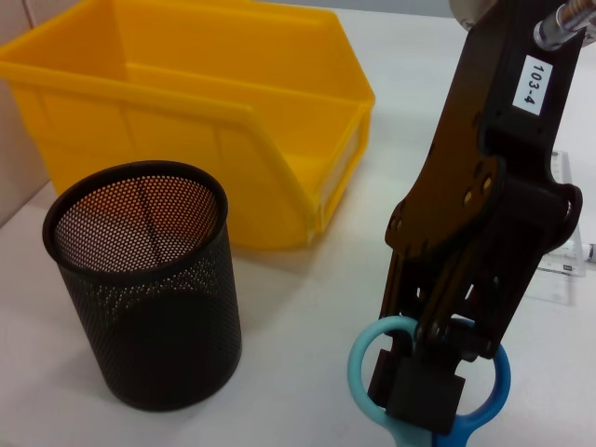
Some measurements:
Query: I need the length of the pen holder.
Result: Maybe 130mm.
